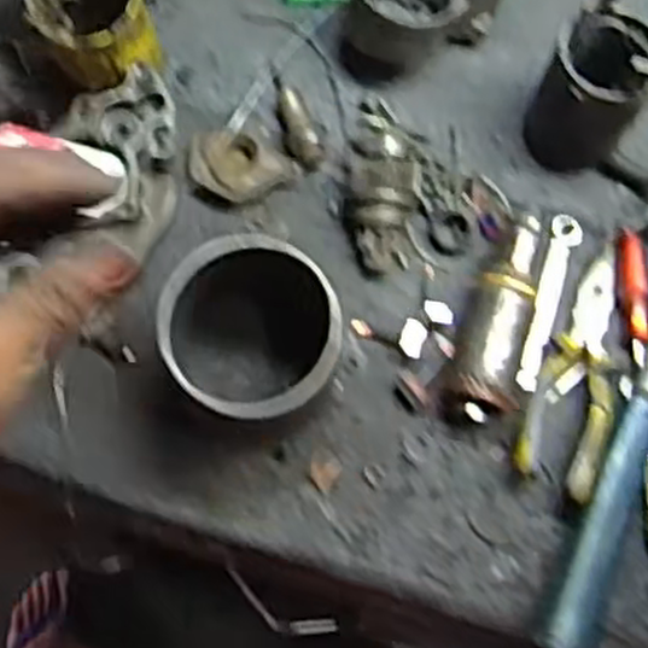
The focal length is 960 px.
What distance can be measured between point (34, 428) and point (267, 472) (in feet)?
0.528

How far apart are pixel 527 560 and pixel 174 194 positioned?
0.350m

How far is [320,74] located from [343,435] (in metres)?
0.281

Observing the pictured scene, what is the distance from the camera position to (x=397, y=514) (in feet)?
2.172

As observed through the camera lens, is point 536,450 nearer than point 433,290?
Yes

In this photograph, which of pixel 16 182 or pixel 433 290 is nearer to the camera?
pixel 16 182

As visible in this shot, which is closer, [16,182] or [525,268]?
[16,182]

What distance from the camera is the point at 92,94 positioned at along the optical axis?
690mm

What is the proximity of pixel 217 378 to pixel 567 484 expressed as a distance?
9.63 inches

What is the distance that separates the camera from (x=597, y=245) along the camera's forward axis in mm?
720

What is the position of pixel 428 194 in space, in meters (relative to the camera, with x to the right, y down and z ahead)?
(0.079, -0.097, 0.714)

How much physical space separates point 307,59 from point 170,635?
96.7cm

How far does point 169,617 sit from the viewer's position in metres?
1.436

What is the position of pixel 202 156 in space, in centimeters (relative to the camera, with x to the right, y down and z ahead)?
(-9.1, -12.5, 70.5)

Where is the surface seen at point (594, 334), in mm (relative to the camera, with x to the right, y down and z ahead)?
(192, 7, 686)

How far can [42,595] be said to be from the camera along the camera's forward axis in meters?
1.423

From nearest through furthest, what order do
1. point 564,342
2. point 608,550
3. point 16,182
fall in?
point 16,182, point 608,550, point 564,342

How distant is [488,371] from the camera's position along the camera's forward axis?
0.639 meters

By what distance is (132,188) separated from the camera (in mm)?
665

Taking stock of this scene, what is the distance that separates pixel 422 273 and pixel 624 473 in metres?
0.196

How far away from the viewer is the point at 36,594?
1.421 metres

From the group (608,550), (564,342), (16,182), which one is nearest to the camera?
(16,182)

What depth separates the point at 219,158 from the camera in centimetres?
70.5
